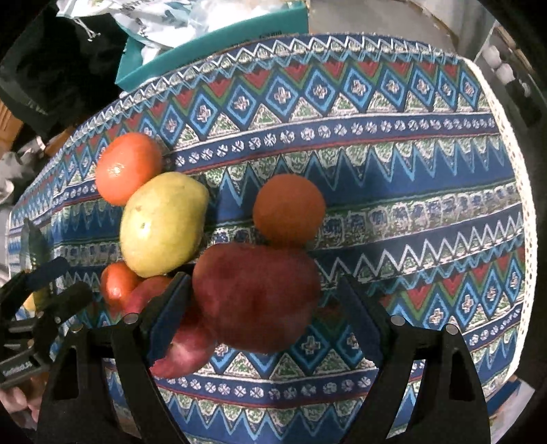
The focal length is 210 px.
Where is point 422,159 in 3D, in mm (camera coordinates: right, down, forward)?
(128, -53, 142)

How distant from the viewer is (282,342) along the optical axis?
94 millimetres

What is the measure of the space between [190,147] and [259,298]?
151 millimetres

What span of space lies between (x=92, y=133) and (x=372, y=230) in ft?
1.105

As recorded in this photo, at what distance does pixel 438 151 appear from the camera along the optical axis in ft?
0.453

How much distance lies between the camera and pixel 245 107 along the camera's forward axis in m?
0.167

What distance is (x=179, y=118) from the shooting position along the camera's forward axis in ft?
0.569

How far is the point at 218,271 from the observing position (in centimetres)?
9.8

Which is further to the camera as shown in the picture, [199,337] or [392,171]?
[392,171]

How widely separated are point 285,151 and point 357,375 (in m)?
0.191

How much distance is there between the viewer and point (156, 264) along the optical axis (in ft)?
0.394

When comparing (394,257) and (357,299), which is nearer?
(357,299)

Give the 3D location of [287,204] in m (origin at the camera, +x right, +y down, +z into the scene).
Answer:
(0.008, -0.010, 0.121)

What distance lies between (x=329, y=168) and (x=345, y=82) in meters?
0.087

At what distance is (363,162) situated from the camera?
6.03 inches

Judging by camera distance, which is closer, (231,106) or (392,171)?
(392,171)

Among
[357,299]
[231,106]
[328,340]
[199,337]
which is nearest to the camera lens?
[357,299]

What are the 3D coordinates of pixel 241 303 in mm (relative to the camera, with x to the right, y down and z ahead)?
(-14, 37, 89)

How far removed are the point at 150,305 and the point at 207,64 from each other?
20.9 cm

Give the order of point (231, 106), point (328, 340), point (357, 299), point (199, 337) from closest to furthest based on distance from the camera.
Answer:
point (357, 299), point (199, 337), point (328, 340), point (231, 106)

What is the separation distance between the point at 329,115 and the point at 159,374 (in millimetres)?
234

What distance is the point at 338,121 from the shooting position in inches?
6.20

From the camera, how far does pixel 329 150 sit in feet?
0.520
